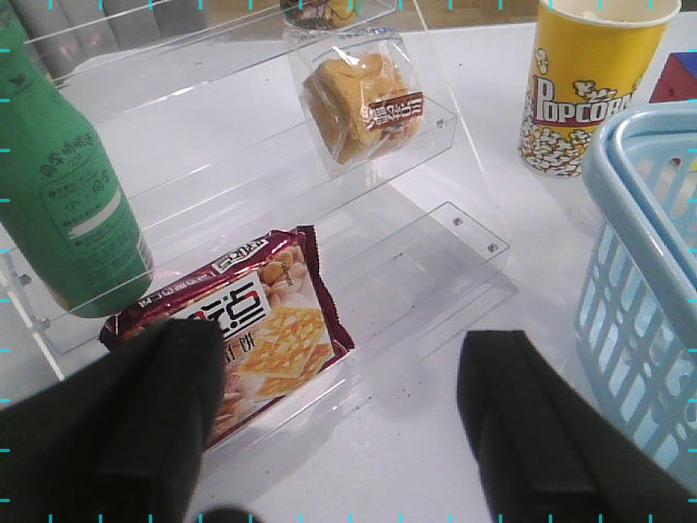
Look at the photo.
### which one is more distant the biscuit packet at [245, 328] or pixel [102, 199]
the biscuit packet at [245, 328]

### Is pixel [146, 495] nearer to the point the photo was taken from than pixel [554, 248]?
yes

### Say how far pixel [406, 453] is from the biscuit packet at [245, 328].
14.7 cm

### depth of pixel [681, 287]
24.6 cm

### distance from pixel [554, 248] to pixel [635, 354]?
18.9 cm

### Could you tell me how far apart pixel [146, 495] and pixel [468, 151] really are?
59.0 cm

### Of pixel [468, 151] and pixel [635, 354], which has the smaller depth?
pixel [635, 354]

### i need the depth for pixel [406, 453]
38.2 cm

